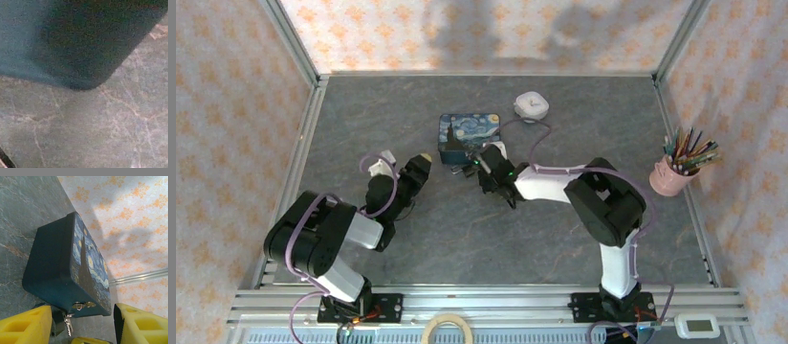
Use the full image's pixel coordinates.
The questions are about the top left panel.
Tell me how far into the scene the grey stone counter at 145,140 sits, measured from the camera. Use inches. 4.1 inches.
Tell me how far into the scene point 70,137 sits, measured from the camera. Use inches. 3.9 inches.
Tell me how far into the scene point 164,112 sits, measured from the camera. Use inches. 4.2 inches.
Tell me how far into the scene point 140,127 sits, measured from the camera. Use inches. 4.1 inches.
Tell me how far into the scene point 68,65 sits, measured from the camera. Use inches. 3.3 inches.
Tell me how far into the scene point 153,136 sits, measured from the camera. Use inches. 4.1 inches.
